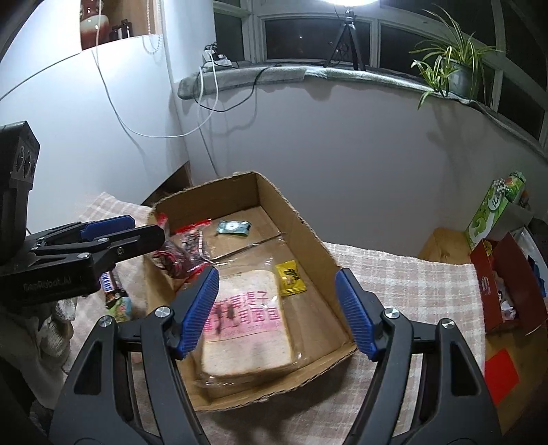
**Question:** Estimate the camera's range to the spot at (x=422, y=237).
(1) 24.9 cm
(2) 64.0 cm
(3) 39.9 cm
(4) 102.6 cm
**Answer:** 2

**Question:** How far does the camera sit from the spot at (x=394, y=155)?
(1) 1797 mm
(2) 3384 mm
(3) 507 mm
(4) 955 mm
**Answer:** 3

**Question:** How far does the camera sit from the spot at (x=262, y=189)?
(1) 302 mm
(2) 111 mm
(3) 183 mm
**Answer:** 1

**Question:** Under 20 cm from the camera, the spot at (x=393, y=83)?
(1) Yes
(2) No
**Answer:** 2

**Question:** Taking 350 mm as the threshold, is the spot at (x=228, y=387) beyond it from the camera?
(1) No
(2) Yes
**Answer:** 1

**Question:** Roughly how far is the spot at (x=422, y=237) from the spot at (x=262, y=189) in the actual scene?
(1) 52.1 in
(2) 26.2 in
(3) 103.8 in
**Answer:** 2

